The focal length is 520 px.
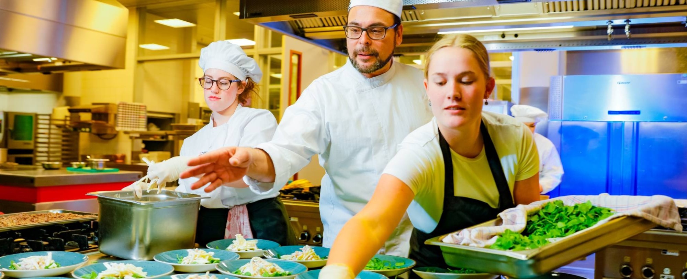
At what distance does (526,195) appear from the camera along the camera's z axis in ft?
5.43

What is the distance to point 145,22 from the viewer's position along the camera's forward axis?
9.32 meters

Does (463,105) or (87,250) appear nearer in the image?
(463,105)

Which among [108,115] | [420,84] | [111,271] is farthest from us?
[108,115]

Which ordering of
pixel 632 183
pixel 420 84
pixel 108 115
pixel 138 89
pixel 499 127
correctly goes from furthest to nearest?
1. pixel 138 89
2. pixel 108 115
3. pixel 632 183
4. pixel 420 84
5. pixel 499 127

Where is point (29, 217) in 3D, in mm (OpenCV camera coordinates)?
(-1422, 355, 2357)

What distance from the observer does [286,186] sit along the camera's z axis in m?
4.25

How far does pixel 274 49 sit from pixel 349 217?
6336 millimetres

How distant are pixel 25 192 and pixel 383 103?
3371 millimetres

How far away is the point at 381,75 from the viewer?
2045 millimetres

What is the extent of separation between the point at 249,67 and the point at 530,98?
4.78 m

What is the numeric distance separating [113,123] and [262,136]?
6095 mm

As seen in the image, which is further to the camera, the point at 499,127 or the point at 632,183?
the point at 632,183

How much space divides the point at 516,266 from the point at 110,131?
24.8ft

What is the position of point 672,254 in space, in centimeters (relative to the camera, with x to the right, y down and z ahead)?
(176, 61, 279)

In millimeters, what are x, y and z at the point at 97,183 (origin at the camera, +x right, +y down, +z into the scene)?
(-2136, 385, 4520)

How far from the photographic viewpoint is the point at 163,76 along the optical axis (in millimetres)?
9523

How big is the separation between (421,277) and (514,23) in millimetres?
1855

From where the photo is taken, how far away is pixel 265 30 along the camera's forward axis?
8.28 metres

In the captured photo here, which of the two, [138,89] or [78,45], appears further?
[138,89]

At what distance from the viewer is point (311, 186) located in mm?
4289

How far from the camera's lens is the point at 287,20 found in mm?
2846

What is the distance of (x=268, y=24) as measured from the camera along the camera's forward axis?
290 cm
